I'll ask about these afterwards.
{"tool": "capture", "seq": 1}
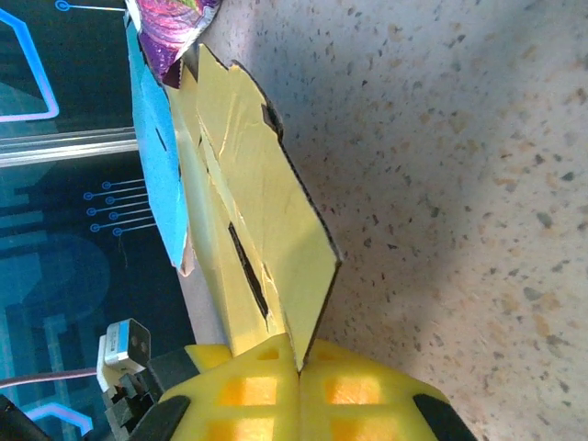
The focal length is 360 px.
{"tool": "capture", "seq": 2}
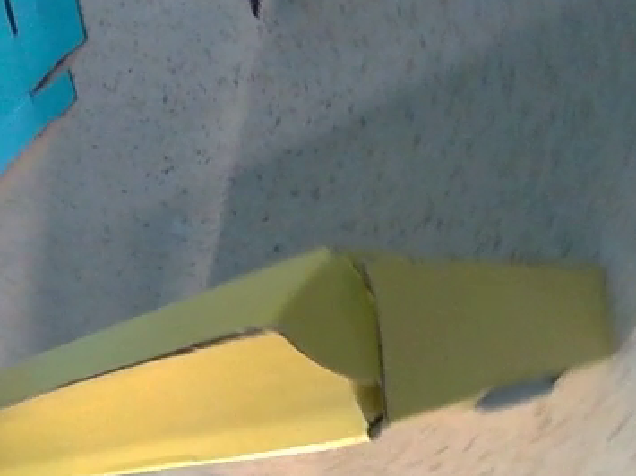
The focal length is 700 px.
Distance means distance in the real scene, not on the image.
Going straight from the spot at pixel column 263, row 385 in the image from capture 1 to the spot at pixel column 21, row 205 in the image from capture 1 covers 834 millimeters.
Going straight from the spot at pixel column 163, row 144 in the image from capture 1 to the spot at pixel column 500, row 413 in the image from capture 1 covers 428 millimeters.
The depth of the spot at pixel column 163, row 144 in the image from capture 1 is 432 millimeters.
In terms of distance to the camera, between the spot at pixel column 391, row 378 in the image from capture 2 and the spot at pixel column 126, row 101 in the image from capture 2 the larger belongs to the spot at pixel column 126, row 101 in the image from capture 2.
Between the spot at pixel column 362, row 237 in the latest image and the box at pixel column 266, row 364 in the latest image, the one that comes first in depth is the box at pixel column 266, row 364 in the latest image.
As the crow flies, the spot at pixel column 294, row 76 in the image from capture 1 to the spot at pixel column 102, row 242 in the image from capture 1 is 720 millimeters.
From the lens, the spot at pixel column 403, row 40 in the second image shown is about 289 millimeters away.
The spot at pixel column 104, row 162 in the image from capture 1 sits 793 millimeters from the camera.
